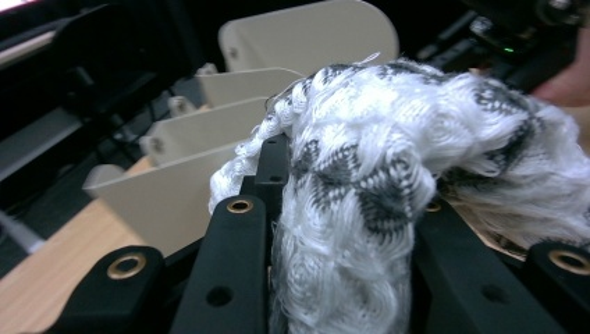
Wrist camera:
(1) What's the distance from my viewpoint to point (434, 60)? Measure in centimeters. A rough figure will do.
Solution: Approximately 24 centimetres.
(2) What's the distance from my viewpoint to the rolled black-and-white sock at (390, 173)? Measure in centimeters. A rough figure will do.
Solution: Approximately 6 centimetres.
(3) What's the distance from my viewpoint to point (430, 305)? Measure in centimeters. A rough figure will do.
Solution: Approximately 6 centimetres.
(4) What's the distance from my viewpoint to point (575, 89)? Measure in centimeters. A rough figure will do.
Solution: Approximately 19 centimetres.
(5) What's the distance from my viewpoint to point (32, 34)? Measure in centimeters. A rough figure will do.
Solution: Approximately 122 centimetres.
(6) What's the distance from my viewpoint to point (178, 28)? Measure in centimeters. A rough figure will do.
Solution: Approximately 127 centimetres.
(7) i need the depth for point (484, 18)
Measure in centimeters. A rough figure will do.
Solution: Approximately 22 centimetres.
